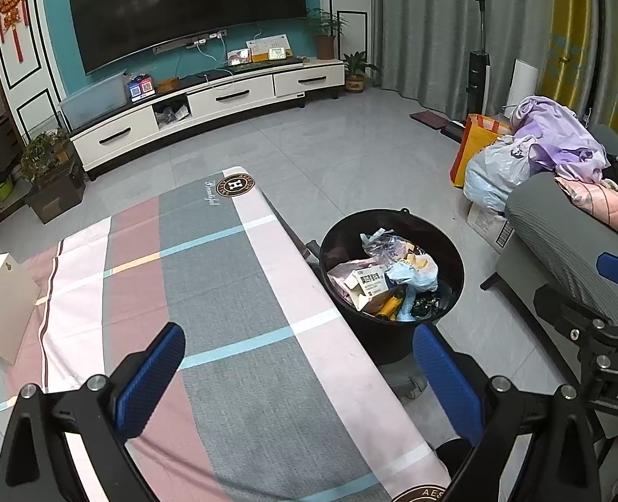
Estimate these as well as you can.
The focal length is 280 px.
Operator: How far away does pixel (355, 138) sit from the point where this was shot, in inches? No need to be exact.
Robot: 62in.
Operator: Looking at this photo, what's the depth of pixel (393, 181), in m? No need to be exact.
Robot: 1.27m.
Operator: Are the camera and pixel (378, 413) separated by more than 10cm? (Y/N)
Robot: Y.
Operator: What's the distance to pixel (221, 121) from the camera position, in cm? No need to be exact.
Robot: 177cm.
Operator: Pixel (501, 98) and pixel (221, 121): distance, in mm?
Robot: 1975mm.
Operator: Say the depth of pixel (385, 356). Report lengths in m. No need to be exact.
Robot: 0.43m.
